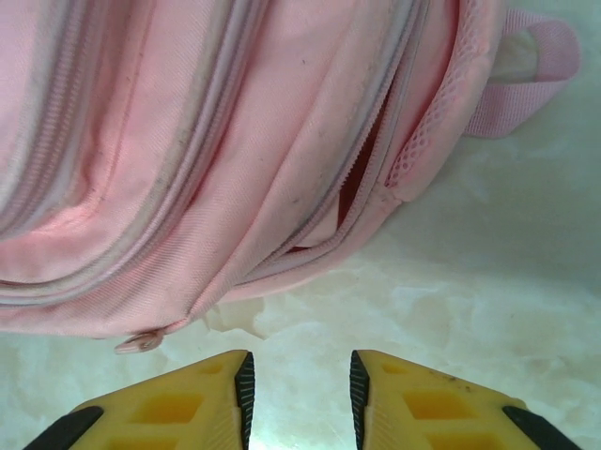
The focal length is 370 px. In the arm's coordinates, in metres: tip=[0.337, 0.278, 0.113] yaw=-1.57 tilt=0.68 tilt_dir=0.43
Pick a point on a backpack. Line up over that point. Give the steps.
Backpack: at (203, 152)
Where the gripper would land: (364, 327)
Offset right in the image ≈ -0.031 m
Offset up in the image ≈ 0.061 m
Image right, in the arm's axes = (cos(yaw), sin(yaw)) = (cos(-1.57), sin(-1.57)) = (0.001, -1.000)
Image up, in the arm's axes = (-sin(yaw), cos(yaw)) = (1.000, 0.001)
Move = offset right * image right + offset up * image up = -0.031 * (0.001, -1.000) + 0.061 * (1.000, 0.001) = (0.061, 0.031) m
New position = tip + move = (0.337, 0.278) + (0.061, 0.031) = (0.398, 0.309) m
Length of the move = sqrt(0.061^2 + 0.031^2) = 0.068 m
Lined up before moving (within 0.02 m)? 0.068 >= 0.02, so no
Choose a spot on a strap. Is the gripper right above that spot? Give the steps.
Strap: at (508, 105)
Where the gripper would land: (364, 327)
Offset right in the image ≈ 0.075 m
Offset up in the image ≈ 0.109 m
Image right, in the arm's axes = (cos(yaw), sin(yaw)) = (cos(-1.57), sin(-1.57)) = (0.001, -1.000)
Image up, in the arm's axes = (-sin(yaw), cos(yaw)) = (1.000, 0.001)
Move = offset right * image right + offset up * image up = 0.075 * (0.001, -1.000) + 0.109 * (1.000, 0.001) = (0.109, -0.075) m
New position = tip + move = (0.337, 0.278) + (0.109, -0.075) = (0.446, 0.203) m
Length of the move = sqrt(0.109^2 + (-0.075)^2) = 0.132 m
Lined up (within 0.02 m)? 0.132 >= 0.02, so no
